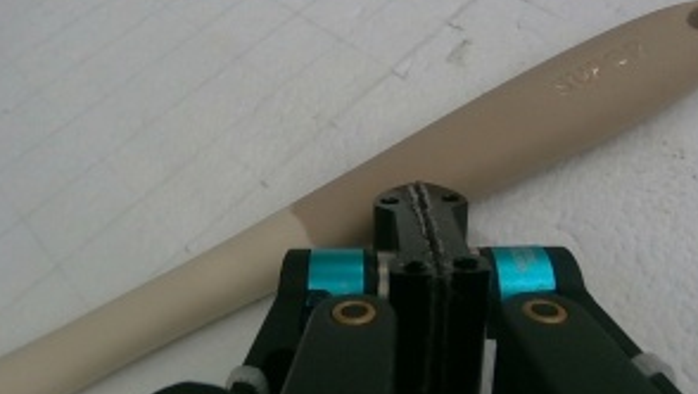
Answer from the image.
Query: Looking at this photo, what's the depth of the point at (651, 321) (centimetres)? Leave out the unit.
Result: 10.0
Query: Range to the point at (392, 24) (centimetres)? Leave out the unit.
Result: 15.3
Query: What is the depth value of the point at (601, 181) (centimetres)? Leave out the unit.
Result: 11.7
Query: The point at (696, 46): less than 5 cm from camera?
Result: Nope.
Query: What depth would a depth sensor at the camera report for the point at (532, 100) (centimetres)? Leave out the unit.
Result: 11.5
Query: From where this photo was taken, how far away is the point at (694, 153) (centimetres)? Leave out the unit.
Result: 11.8
Query: How much distance lies between the point at (694, 153) and the point at (601, 181), point to point (centimetres)? Leave out the unit.
Result: 2.3
Query: How far back from the lens is the point at (381, 169) (centimetres)? Leave out the unit.
Result: 10.0
